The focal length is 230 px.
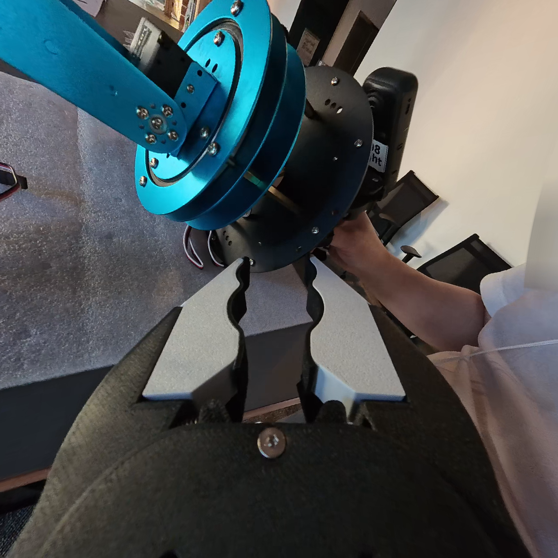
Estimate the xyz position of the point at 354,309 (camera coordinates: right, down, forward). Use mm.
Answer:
(30, 12, 92)

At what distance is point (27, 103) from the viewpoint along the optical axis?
0.213m

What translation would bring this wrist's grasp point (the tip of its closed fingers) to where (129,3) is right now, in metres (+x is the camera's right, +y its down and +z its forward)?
(-0.444, -0.803, 0.542)

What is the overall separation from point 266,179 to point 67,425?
0.144 meters

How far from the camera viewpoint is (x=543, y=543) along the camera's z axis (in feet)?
0.439

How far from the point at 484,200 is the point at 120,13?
2252 millimetres

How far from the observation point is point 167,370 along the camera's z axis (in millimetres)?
69

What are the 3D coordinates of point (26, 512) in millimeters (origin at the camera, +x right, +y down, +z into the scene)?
(-728, 674, 676)

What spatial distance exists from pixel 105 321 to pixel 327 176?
15.7cm

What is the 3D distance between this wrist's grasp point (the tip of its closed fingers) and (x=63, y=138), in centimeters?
22.5

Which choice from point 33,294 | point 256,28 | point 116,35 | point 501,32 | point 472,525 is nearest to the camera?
point 472,525

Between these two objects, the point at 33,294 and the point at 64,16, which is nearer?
the point at 64,16

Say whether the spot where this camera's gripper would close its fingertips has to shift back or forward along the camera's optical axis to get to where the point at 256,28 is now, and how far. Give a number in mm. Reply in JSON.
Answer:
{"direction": "back", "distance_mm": 53}

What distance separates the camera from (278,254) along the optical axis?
0.164 meters

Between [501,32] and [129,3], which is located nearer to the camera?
[129,3]

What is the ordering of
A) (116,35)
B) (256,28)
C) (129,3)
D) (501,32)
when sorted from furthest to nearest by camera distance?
(501,32) > (129,3) > (116,35) > (256,28)

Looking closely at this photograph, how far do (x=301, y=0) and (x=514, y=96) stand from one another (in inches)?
160.17

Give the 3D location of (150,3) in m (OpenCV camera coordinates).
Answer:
(-2.432, -5.219, 4.428)

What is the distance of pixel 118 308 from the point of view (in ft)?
0.454

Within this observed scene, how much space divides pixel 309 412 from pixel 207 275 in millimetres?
126

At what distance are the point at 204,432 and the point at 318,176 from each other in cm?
15.0

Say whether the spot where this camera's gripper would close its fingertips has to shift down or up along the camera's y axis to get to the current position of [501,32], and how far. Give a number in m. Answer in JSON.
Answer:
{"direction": "up", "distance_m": 1.795}

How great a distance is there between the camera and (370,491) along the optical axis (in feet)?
0.142

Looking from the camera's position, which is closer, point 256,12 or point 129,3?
point 256,12

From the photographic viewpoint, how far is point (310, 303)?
0.108 meters

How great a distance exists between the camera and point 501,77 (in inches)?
67.02

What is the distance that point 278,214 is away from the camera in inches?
6.62
